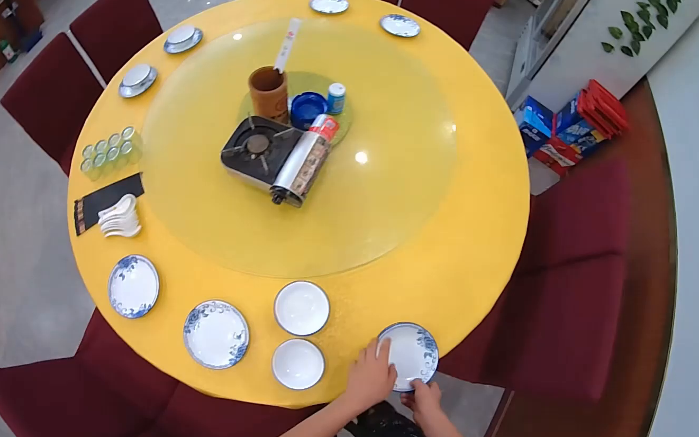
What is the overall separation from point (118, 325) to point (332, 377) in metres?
0.56

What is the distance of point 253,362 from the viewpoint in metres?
0.67

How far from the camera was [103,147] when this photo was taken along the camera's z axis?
0.77 meters

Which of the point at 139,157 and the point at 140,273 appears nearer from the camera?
the point at 140,273

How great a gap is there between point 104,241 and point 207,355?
0.44 meters

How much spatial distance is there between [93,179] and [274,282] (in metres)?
0.68

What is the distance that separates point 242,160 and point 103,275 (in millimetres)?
491

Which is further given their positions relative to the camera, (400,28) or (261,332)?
(400,28)

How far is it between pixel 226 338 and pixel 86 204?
611mm

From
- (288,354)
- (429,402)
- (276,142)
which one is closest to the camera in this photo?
(429,402)

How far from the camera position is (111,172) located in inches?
31.55

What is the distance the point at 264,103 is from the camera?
760mm

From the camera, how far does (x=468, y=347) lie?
97.3 cm

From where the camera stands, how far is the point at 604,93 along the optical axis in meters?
1.29

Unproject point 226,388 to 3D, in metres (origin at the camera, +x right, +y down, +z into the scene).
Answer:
(-0.288, 0.391, 0.646)

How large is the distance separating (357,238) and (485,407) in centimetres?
122.6

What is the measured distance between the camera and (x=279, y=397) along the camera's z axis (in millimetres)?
655

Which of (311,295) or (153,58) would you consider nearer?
(311,295)

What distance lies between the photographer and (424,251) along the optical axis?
0.79 metres

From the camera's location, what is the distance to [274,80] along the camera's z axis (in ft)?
2.47

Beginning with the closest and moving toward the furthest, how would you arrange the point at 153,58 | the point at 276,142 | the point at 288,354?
the point at 288,354, the point at 276,142, the point at 153,58

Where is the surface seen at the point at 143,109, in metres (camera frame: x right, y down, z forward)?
(-0.696, -0.379, 0.907)

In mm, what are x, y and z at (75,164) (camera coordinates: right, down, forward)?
(-898, -194, 781)
